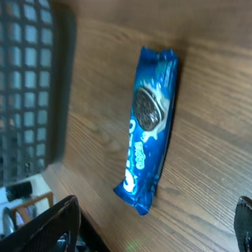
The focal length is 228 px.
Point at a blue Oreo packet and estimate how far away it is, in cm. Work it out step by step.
Position in the image: (147, 133)
Opposite edges: (133, 206), (163, 50)
Span in pixels = √((163 - 133)² + (206 - 50)²) = 159 px
Actual span ≈ 18.9 cm
Depth = focal length × actual span / span in pixels = 228 × 18.9 / 159 = 27.1 cm
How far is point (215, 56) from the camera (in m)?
0.210
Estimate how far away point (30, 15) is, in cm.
32.5
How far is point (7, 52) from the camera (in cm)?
32.0
